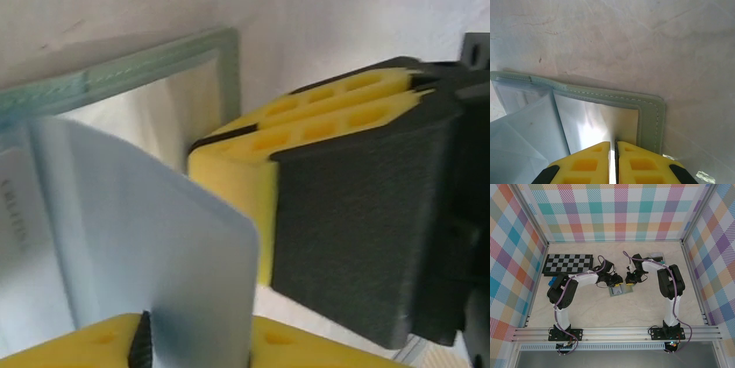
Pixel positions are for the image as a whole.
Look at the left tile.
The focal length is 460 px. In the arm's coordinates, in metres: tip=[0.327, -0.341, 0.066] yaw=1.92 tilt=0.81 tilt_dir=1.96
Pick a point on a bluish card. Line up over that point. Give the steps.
Bluish card: at (158, 268)
Where the gripper would land: (111, 282)
Gap right in the picture ~ -0.004 m
Gap up in the picture ~ 0.018 m
Picture right, in the arm's axes = (cos(yaw), sin(yaw)) = (cos(1.92), sin(1.92)) = (-0.342, 0.940)
Picture up, in the arm's axes = (-sin(yaw), cos(yaw)) = (-0.940, -0.342)
Move = gap right * picture right + gap up * picture up = -0.004 * (-0.342, 0.940) + 0.018 * (-0.940, -0.342) = (-0.016, -0.010) m
New position = tip + move = (0.327, -0.341) + (-0.016, -0.010) = (0.311, -0.351) m
Length of the move = sqrt((-0.016)**2 + (-0.010)**2) = 0.019 m
Lined up before moving (within 0.02 m)? 0.019 < 0.02, so yes
